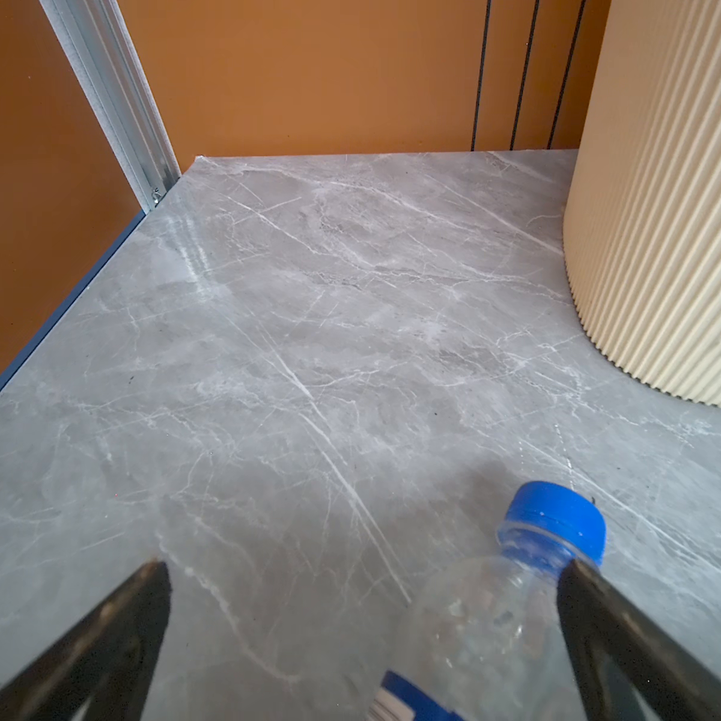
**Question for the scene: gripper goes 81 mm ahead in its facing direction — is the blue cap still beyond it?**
no

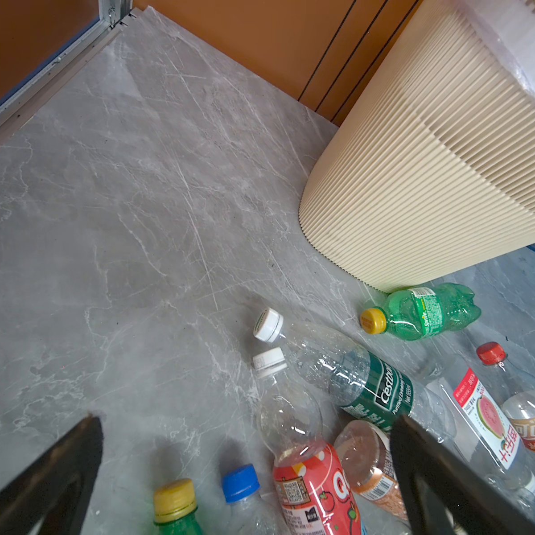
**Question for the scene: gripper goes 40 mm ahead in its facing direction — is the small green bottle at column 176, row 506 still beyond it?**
yes

